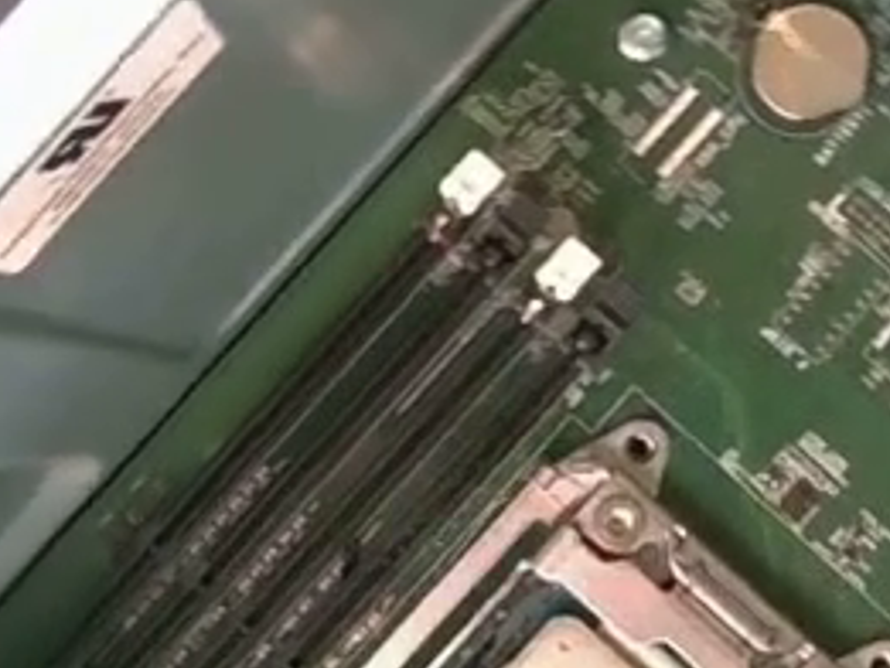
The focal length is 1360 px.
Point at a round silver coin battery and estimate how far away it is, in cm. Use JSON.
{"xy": [806, 66], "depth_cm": 22.3}
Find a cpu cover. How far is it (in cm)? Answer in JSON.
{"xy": [721, 632], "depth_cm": 22.2}
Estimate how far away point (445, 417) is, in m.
0.225
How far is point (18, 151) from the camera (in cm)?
8.2
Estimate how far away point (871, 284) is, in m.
0.229
